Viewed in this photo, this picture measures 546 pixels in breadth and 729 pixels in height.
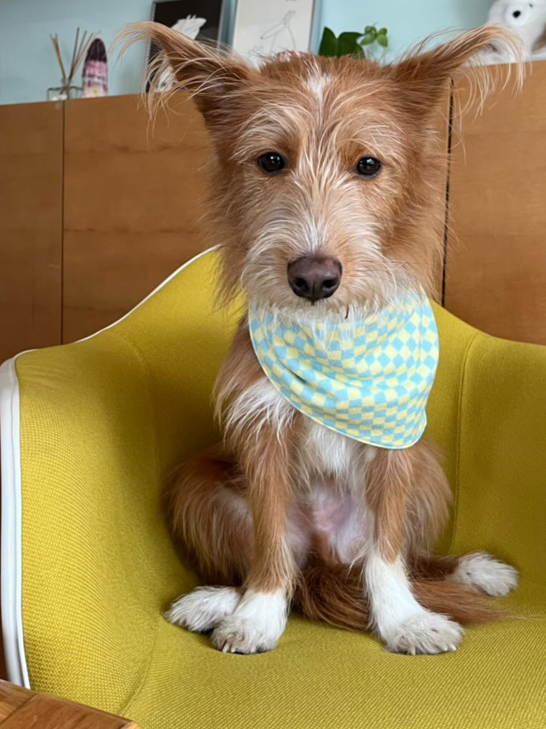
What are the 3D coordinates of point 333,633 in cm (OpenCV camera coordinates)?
(9, 41, 123)

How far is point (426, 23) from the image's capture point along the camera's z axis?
239 cm

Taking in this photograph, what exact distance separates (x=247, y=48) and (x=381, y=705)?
2202 mm

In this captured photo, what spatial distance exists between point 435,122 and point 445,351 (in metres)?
0.50

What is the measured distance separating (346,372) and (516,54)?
540mm

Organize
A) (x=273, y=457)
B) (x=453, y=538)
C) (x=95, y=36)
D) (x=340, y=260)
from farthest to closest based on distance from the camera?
(x=95, y=36) → (x=453, y=538) → (x=273, y=457) → (x=340, y=260)

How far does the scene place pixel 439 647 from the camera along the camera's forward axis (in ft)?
3.74

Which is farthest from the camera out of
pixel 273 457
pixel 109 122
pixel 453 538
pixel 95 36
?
pixel 95 36

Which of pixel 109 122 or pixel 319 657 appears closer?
pixel 319 657

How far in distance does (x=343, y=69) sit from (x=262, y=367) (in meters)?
0.48

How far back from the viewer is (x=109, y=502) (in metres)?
1.22

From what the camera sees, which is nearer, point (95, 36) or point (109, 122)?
point (109, 122)

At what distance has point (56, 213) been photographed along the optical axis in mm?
2555

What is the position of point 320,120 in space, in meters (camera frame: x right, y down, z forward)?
(0.07, -0.35, 1.08)

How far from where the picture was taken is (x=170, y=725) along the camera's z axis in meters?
0.93

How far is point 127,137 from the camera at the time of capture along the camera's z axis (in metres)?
2.35

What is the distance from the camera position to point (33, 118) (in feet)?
8.38

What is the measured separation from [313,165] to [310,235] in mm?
119

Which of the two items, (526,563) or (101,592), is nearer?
(101,592)

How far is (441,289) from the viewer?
1952 millimetres

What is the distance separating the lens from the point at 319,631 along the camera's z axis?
1243 millimetres

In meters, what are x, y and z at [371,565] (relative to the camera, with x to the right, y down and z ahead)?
(0.16, 0.32, 1.26)

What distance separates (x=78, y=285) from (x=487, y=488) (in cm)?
155
